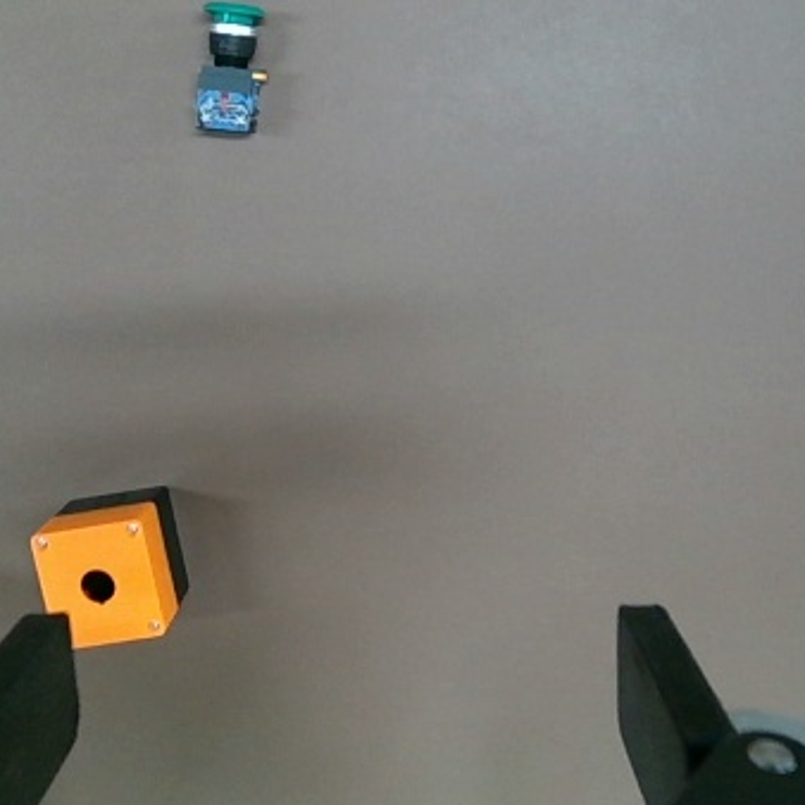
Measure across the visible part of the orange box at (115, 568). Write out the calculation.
Actual size ≈ 9.1 cm
Endpoints: (39, 581), (182, 557)
Size in pixels = √((182 - 39)² + (581 - 557)²) = 145 px
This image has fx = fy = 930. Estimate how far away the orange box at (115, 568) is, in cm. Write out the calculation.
Depth = focal length · actual size / size in pixels = 930 · 9.1 / 145 = 58.4 cm
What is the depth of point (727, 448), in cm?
62.4
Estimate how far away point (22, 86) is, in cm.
60.1
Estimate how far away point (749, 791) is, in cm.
9.8
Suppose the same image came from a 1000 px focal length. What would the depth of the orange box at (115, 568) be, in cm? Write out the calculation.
Depth = focal length · actual size / size in pixels = 1000 · 9.1 / 145 = 62.8 cm
